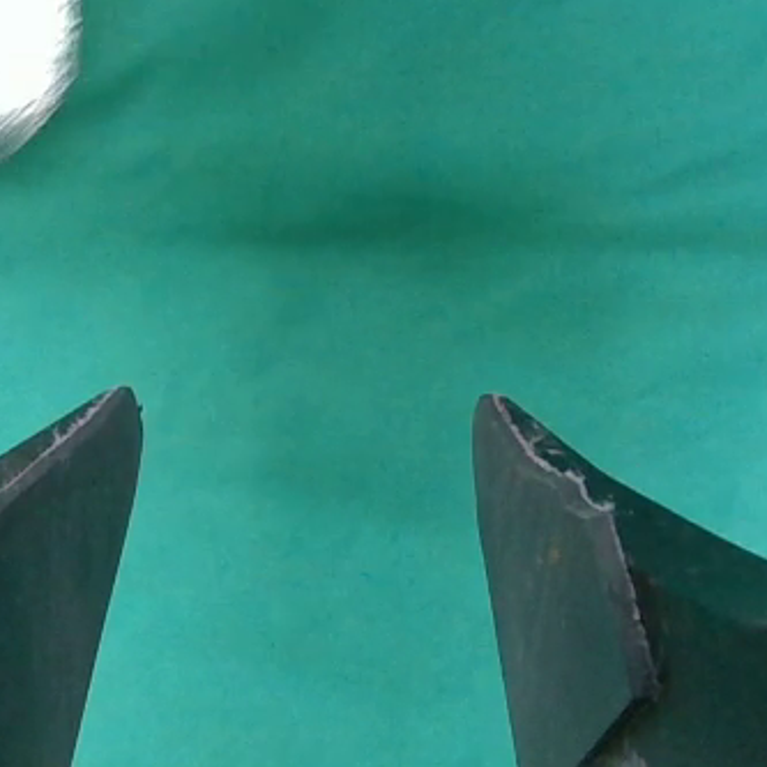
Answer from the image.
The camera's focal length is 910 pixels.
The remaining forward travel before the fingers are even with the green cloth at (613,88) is 81 millimeters.
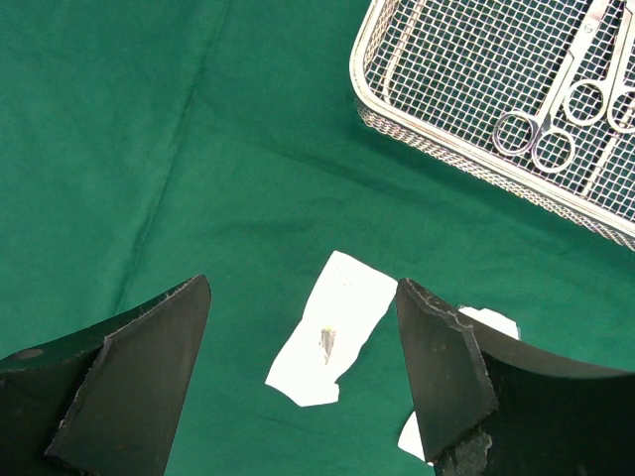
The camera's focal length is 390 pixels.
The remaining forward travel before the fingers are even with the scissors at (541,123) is 134 millimeters.
